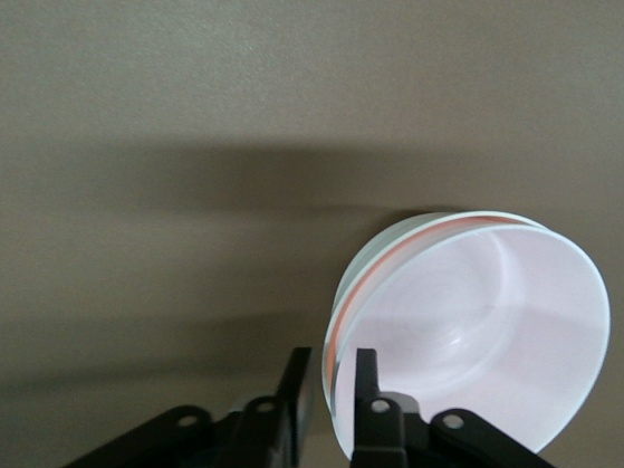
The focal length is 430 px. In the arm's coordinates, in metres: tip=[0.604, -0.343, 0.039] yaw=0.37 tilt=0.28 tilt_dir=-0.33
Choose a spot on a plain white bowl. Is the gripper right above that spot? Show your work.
Plain white bowl: at (385, 241)
Where the gripper would land: (333, 373)
Error right in the picture ~ 0.027 m
Error up in the picture ~ 0.042 m
Picture right, in the arm's axes = (cos(yaw), sin(yaw)) = (cos(0.37), sin(0.37)) = (0.932, 0.362)
Picture up, in the arm's axes = (-sin(yaw), cos(yaw)) = (-0.362, 0.932)
Move = error right * picture right + error up * picture up = 0.027 * (0.932, 0.362) + 0.042 * (-0.362, 0.932) = (0.010, 0.049) m
Target = tip + move = (0.604, -0.343) + (0.010, 0.049) = (0.614, -0.294) m
Length of the move = sqrt(0.010**2 + 0.049**2) = 0.050 m
Lined up (within 0.02 m)? 0.050 >= 0.02, so no
